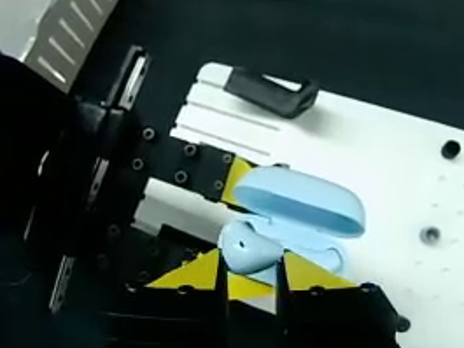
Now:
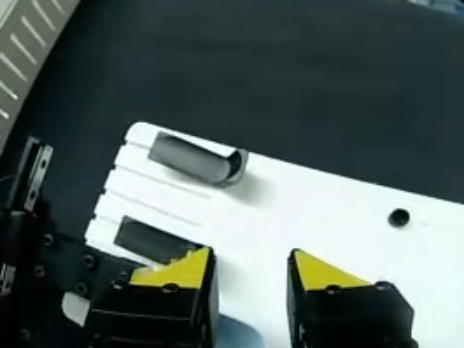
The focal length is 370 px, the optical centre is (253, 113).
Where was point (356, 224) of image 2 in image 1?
[412, 153]
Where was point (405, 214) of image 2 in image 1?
[456, 146]
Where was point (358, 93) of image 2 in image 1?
[411, 42]
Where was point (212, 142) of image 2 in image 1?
[282, 79]
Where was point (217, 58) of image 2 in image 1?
[282, 9]
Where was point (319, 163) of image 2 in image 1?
[378, 101]
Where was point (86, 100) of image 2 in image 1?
[155, 46]
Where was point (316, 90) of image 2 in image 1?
[373, 38]
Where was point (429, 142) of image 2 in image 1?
out of view
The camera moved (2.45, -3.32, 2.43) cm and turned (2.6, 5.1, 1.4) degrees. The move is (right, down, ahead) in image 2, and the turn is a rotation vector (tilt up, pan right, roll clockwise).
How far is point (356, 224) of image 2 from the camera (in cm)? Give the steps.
Same point in image 1: (412, 153)
Lens distortion: too large to triangulate
Estimated depth ≈ 21.9 cm
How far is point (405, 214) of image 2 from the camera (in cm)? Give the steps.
Same point in image 1: (456, 146)
Lens distortion: too large to triangulate
Estimated depth ≈ 21.0 cm
